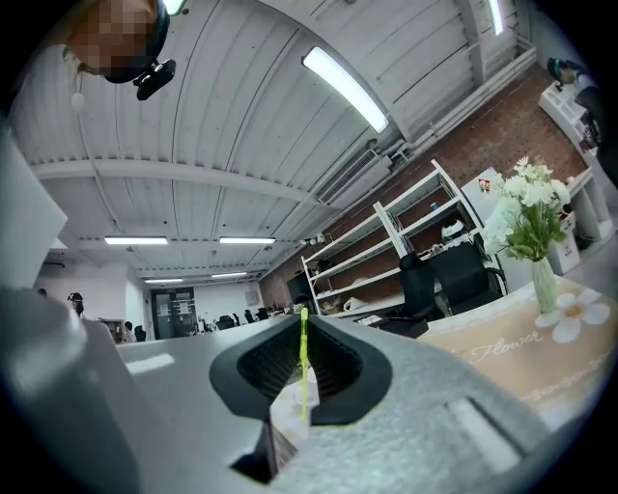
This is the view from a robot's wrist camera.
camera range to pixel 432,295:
1094mm
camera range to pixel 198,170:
1443mm
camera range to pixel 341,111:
1395mm
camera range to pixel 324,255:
3022mm
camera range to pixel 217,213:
2396mm
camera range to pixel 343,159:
1983mm
